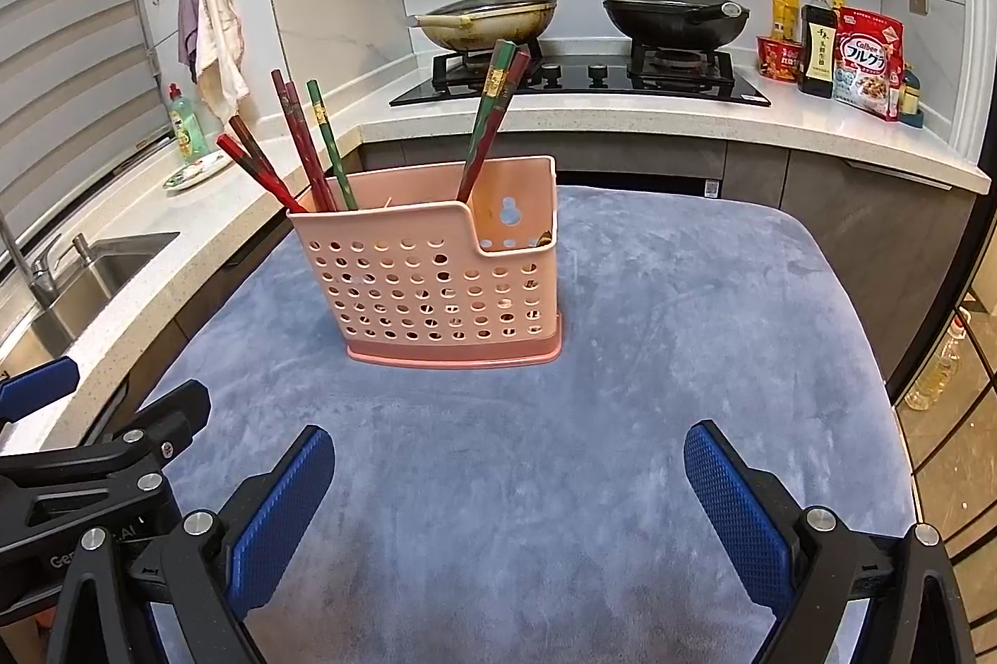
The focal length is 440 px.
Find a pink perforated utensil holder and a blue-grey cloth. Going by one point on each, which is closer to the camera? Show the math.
Pink perforated utensil holder: at (423, 291), depth ≈ 30.5 cm
Blue-grey cloth: at (509, 571), depth ≈ 22.4 cm
Comparison: 22.4 < 30.5
Closer: blue-grey cloth
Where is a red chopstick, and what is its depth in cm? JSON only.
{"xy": [266, 179], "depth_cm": 24.6}
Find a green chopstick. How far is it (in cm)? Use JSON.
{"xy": [313, 87], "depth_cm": 27.9}
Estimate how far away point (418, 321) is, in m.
0.321
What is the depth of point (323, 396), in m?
0.335
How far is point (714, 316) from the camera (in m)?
0.359
